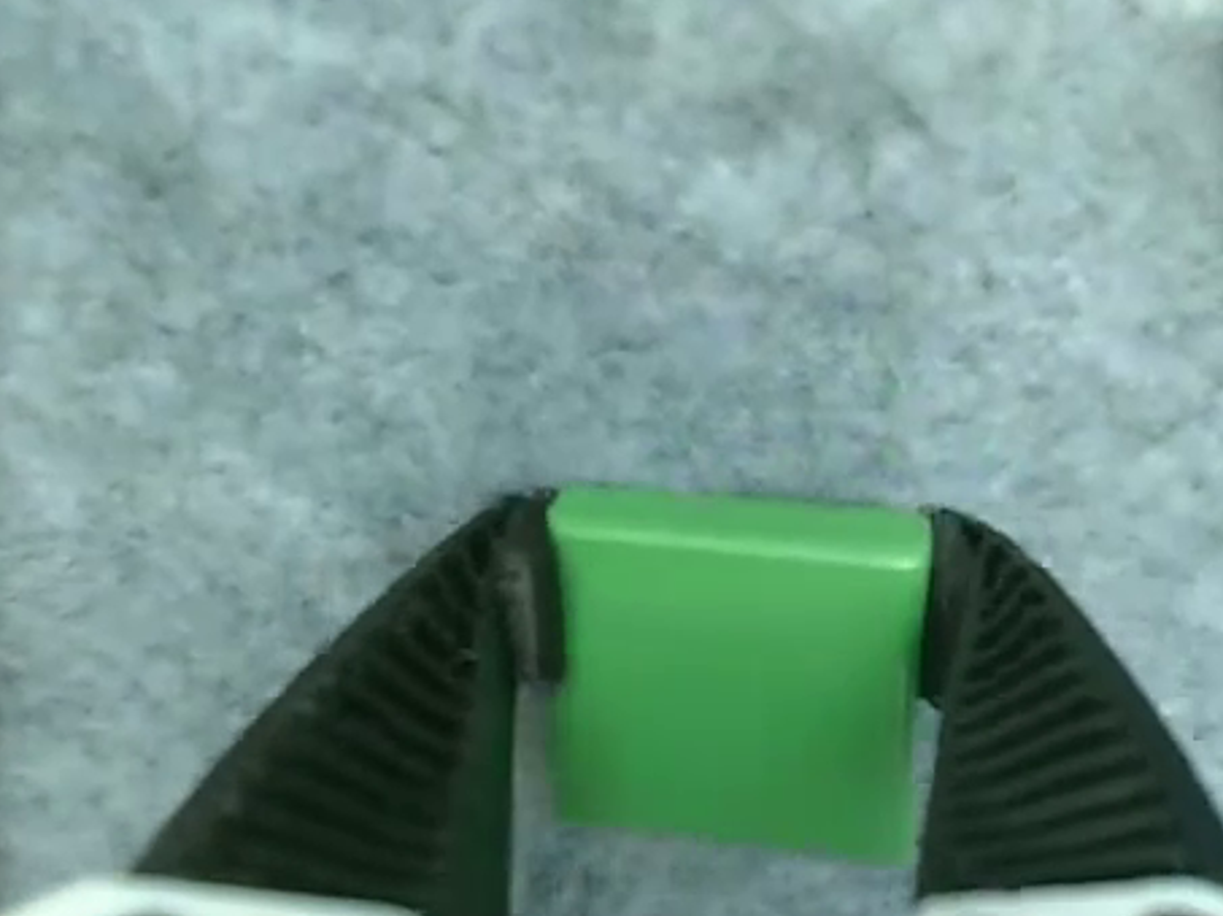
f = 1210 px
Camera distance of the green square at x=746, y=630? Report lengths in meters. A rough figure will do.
0.11 m
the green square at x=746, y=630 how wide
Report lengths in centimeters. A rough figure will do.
3 cm
